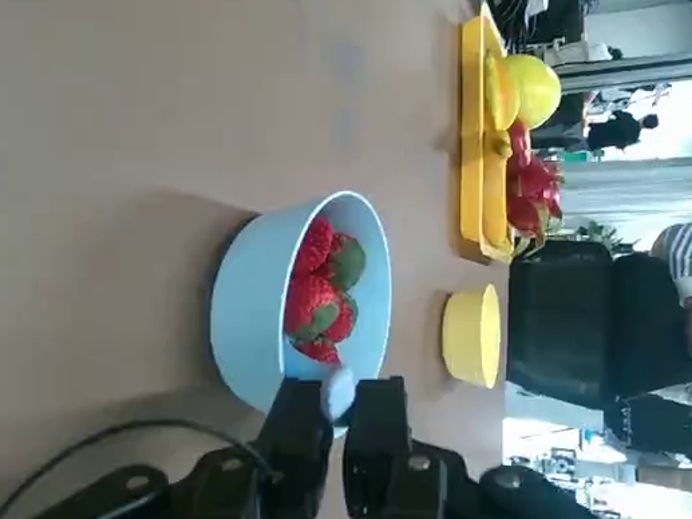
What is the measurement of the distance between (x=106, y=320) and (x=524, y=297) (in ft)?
4.726

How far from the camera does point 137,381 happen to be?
0.204 metres

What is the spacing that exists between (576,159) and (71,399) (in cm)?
698.2

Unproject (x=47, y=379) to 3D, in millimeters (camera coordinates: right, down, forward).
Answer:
(-95, 38, 172)

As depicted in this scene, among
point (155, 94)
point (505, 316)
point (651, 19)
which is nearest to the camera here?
point (155, 94)

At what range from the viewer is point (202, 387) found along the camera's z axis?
0.774 feet

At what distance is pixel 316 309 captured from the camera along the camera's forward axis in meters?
0.244

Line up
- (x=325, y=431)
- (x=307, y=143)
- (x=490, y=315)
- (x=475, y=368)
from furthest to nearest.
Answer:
(x=490, y=315) → (x=475, y=368) → (x=307, y=143) → (x=325, y=431)

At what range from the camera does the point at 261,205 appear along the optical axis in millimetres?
274

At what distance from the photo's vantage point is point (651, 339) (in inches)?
52.17

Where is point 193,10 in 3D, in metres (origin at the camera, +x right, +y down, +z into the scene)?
(-0.067, -0.110, 0.227)

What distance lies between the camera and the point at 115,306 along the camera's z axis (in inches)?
7.65

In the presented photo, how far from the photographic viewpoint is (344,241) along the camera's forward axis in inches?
10.85

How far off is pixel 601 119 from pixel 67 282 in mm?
6549

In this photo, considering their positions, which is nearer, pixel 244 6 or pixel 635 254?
pixel 244 6

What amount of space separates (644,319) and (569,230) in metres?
5.785

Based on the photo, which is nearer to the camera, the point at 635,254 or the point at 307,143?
the point at 307,143

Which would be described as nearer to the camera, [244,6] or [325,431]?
[325,431]

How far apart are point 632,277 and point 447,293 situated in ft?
3.467

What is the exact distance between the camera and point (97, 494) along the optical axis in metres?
0.097

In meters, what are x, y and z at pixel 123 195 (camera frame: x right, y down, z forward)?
(-0.083, -0.024, 0.197)

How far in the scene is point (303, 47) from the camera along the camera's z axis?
1.014 feet

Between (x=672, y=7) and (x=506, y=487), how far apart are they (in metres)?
7.370
